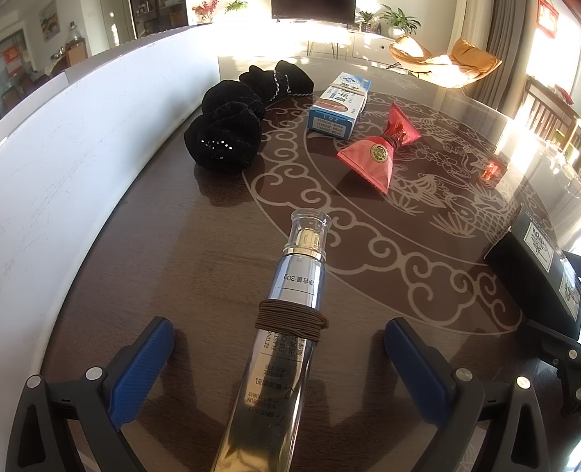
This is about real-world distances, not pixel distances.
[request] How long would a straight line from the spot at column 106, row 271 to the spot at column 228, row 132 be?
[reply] ~12.3 cm
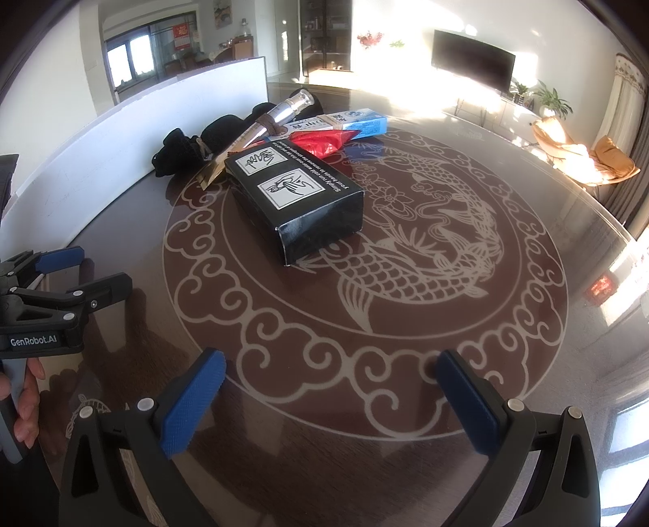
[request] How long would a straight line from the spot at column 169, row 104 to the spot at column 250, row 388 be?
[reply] ~31.9 cm
